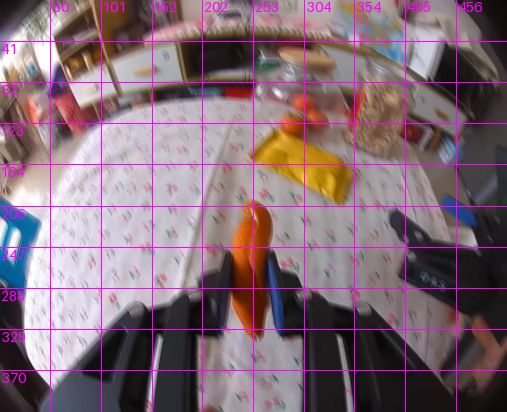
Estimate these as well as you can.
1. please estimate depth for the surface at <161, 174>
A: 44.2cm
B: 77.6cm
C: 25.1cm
C
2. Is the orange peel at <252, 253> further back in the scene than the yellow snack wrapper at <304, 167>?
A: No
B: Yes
A
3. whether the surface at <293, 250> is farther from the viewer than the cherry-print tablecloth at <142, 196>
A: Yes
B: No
B
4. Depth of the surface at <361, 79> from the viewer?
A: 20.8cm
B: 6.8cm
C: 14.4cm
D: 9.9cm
A
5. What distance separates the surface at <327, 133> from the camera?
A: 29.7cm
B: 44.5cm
A
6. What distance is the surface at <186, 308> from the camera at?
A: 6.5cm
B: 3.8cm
A
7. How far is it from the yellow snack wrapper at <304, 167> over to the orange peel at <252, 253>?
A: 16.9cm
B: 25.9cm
A
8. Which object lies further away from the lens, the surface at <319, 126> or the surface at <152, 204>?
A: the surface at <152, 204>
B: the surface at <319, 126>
B
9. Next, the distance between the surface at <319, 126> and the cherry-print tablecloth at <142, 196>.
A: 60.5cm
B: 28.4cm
B
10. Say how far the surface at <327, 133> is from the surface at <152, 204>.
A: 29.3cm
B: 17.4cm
A
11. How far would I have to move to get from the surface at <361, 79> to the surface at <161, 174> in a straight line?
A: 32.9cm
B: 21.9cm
A
